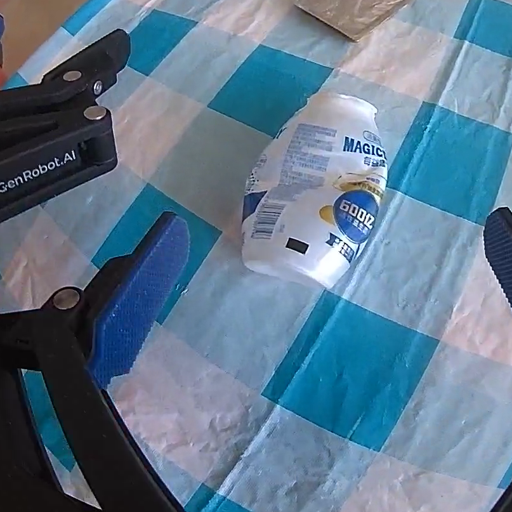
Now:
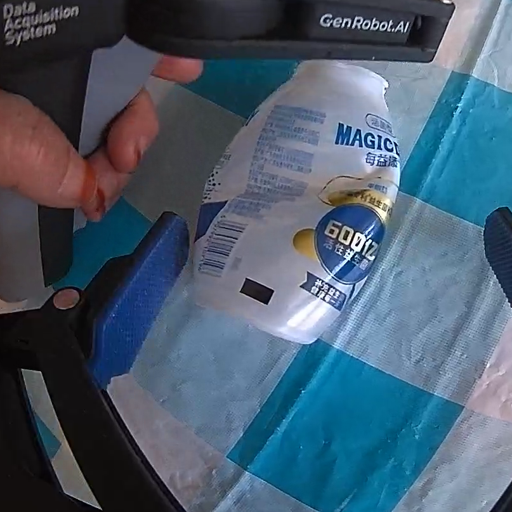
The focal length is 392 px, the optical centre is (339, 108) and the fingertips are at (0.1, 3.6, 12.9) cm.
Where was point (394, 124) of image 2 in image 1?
[382, 138]
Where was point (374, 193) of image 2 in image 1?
[370, 183]
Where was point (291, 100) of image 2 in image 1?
[310, 120]
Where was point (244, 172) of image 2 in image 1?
[277, 171]
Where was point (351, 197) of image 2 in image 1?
[355, 185]
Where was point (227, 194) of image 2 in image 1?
[265, 186]
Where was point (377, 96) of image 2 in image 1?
[370, 118]
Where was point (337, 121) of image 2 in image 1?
[344, 135]
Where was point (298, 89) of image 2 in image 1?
[314, 113]
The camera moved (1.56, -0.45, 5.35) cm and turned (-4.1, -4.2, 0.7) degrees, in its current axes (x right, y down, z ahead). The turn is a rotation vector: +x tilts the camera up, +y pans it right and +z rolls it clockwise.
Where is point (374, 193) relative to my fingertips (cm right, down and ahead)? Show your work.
Match in image 1: (370, 183)
Lens distortion: small
Corrected for the turn = (370, 183) rotated by (4.1, 4.2, -0.7) degrees = (399, 154)
Shift in y = 154 - 193 = -39 px
Pixels from centre = 154 - 108 = 46 px
Depth = (focal length * move down - pixels from centre * move ahead) / shift = (392 * (-0.45) - 46 * 5.35) / (-39) = (-176.4 - 246.1) / (-39) = -422.5 / (-39) = 10.8 cm
Right of the camera = (x - centre x) * depth / focal length = (374 - 339) * 10.8 / 392 = 1.0 cm
Down from the camera = (y - centre y) * depth / focal length = (193 - 108) * 10.8 / 392 = 2.3 cm
Offset = (right, down, depth) - fingertips = (1.0, 2.3, 10.8) - (0.1, 3.6, 12.9) = (0.9, -1.3, -2.1) cm
Would the fingertips close on that exact spot? maybe
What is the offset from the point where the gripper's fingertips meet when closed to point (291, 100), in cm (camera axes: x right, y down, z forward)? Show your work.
Match in image 1: (310, 120)
Lens distortion: small
Corrected for the turn = (310, 120) rotated by (4.1, 4.2, -0.7) degrees = (339, 92)
Shift in x = 339 - 291 = 48 px
Pixels from centre = 339 - 339 = 0 px
Depth = (focal length * move right - pixels from centre * move ahead) / shift = (392 * 1.56 - 0 * 5.35) / 48 = (611.52 - 0) / 48 = 611.52 / 48 = 12.7 cm
Right of the camera = (x - centre x) * depth / focal length = (291 - 339) * 12.7 / 392 = -1.6 cm
Down from the camera = (y - centre y) * depth / focal length = (100 - 108) * 12.7 / 392 = -0.3 cm
Offset = (right, down, depth) - fingertips = (-1.6, -0.3, 12.7) - (0.1, 3.6, 12.9) = (-1.7, -3.9, -0.2) cm
Would the fingertips close on that exact spot? no
